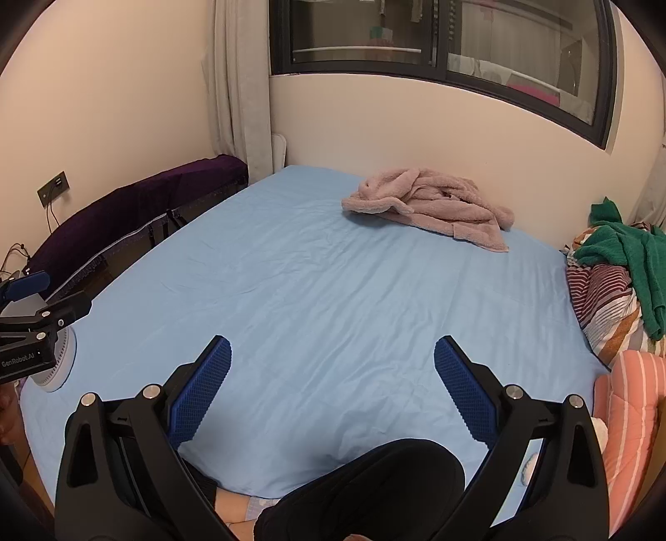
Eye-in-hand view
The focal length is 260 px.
The distance between the lens and the spot at pixel [389, 420] is 40 centimetres.
Of the two, the spot at pixel [118, 349] and the spot at pixel [267, 101], the farther is the spot at pixel [267, 101].
Between the spot at pixel [513, 445] and the spot at pixel [186, 385], the greater distance from the camera belongs to the spot at pixel [186, 385].
